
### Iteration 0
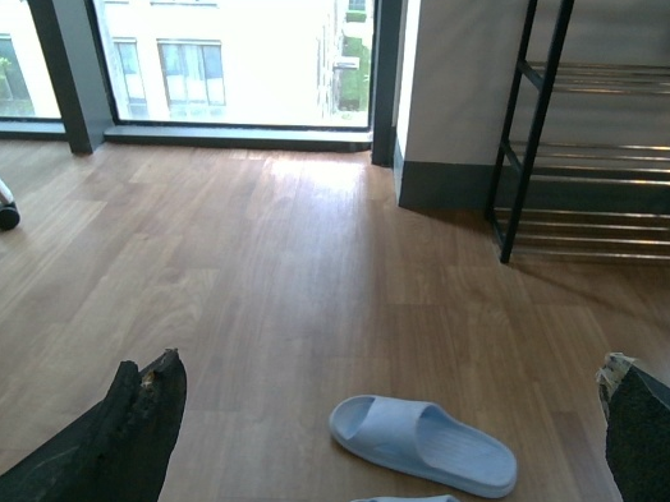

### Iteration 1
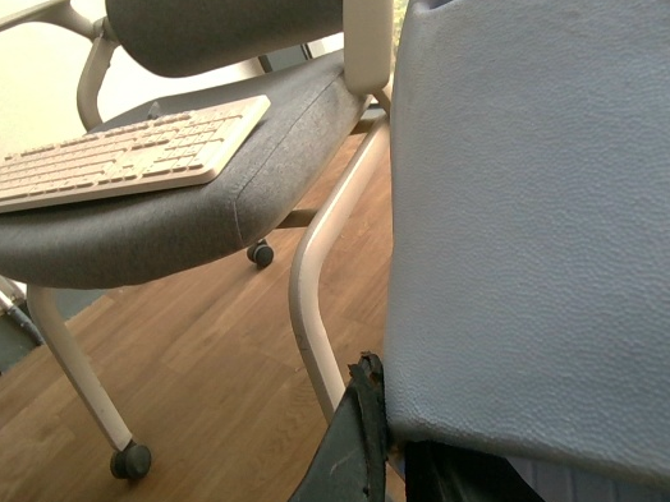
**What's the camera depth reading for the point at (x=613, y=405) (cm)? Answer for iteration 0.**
9.1

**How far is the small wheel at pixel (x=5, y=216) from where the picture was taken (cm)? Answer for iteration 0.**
114.8

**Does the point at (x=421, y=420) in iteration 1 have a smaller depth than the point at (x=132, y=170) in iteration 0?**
yes

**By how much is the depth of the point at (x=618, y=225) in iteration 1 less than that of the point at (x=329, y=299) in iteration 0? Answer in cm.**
85.7

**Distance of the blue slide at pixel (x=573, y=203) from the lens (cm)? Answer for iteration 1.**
6.5

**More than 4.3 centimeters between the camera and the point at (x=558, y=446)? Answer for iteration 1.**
yes

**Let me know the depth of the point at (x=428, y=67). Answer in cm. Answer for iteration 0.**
110.6

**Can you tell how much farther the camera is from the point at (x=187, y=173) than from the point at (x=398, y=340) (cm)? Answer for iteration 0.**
60.1

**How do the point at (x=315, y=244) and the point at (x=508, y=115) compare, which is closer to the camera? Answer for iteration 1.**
point at (x=508, y=115)

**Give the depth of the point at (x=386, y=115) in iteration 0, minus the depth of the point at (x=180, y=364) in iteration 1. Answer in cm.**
32.5

